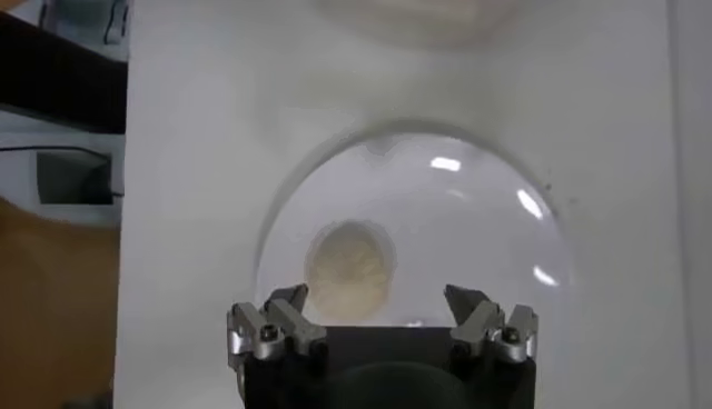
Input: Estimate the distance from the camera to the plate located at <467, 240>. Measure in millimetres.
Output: 367mm
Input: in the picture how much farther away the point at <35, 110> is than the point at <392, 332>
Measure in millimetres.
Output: 515mm
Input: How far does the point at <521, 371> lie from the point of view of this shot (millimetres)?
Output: 139mm
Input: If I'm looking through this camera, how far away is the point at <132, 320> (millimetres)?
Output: 349mm
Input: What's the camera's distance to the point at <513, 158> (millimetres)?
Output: 378mm
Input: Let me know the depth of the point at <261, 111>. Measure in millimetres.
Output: 367mm
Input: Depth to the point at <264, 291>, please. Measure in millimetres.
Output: 349mm
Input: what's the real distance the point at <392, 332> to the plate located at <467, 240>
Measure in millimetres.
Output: 227mm
